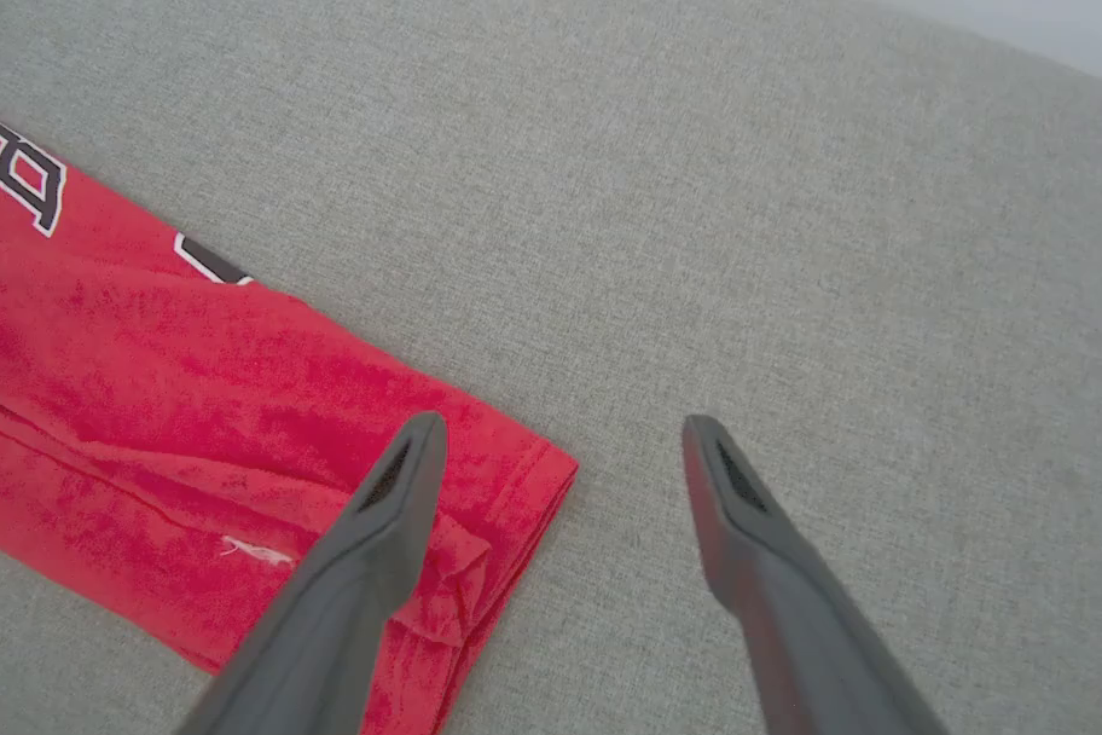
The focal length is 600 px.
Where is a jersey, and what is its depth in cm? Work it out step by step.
Position in the image: (96, 405)
Edges: (10, 555), (187, 252)
Size in pixels = sqrt((187 - 10)**2 + (555 - 252)**2) = 351 px
Real size ~ 12.4 cm
Depth = focal length * real size / size in pixels = 600 * 12.4 / 351 = 21.2 cm
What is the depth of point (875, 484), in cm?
22.0
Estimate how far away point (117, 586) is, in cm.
19.8
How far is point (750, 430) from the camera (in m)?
0.224
